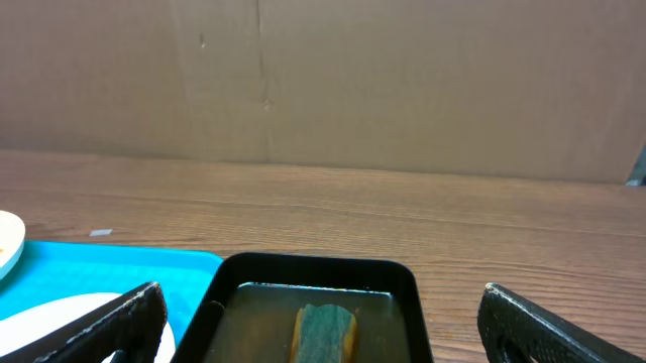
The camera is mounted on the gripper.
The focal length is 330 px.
Q1. For the next grasp on the white plate located at (25, 327), shift left or shift right?
A1. Should be left.

Q2. Up-down offset from the TCP line to the white plate located at (25, 327), per the wrist camera (mm)?
A2. A correction of 162 mm down.

Q3. hmm, the turquoise tray located at (62, 270)... left of my hand or right?
A3. Pretty sure it's left.

Q4. If the end effector travels 180 mm straight along where it's pointed, does it stop short of the white plate located at (25, 327)? Write 1 for yes and 0 for no.
A4. 0

Q5. Along the line the hand is pointing, how far ahead of the fingertips does the turquoise tray located at (62, 270) lie (mm)?
A5. Something like 211 mm.

Q6. sideways offset the black tray located at (265, 285) vs gripper
Use mm.
A6. It's 58 mm left.

Q7. Project the fingertip-to-black tray located at (265, 285) vector onto the approach axis: how long is it (mm)?
A7. The black tray located at (265, 285): 192 mm.

